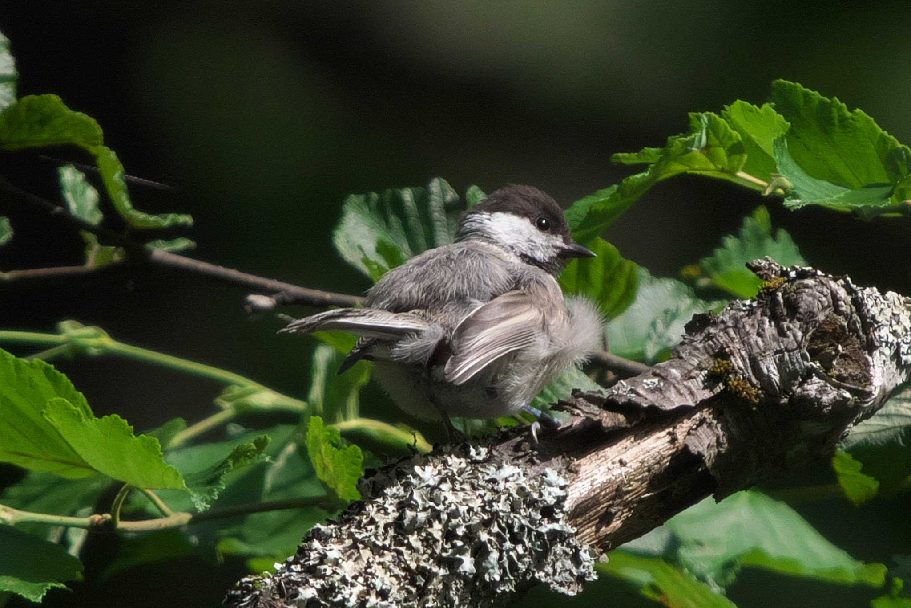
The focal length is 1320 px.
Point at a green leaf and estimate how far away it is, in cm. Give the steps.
Pixel: (761, 542)
Edges: (664, 524), (884, 568)
Size in the image = sqrt((884 - 664)^2 + (568 - 524)^2) = 224 px
Real size: about 5.2 cm
Depth = focal length * real size / size in the image = 1320 * 5.2 / 224 = 30.6 cm
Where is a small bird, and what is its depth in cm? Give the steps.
Pixel: (475, 314)
Edges: (340, 371), (590, 250)
Size in the image = sqrt((590 - 340)^2 + (371 - 250)^2) = 278 px
Real size: about 6.6 cm
Depth = focal length * real size / size in the image = 1320 * 6.6 / 278 = 31.3 cm
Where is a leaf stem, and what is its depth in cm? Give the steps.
Pixel: (384, 430)
Edges: (330, 425), (432, 446)
Size in the image = sqrt((432 - 330)^2 + (446 - 425)^2) = 104 px
Real size: about 2.6 cm
Depth = focal length * real size / size in the image = 1320 * 2.6 / 104 = 33.0 cm
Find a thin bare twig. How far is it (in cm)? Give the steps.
Pixel: (619, 365)
Edges: (592, 357), (648, 370)
Size in the image = sqrt((648 - 592)^2 + (370 - 357)^2) = 57 px
Real size: about 1.5 cm
Depth = focal length * real size / size in the image = 1320 * 1.5 / 57 = 34.7 cm
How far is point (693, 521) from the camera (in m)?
0.306
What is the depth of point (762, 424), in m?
0.274
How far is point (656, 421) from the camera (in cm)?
26.8
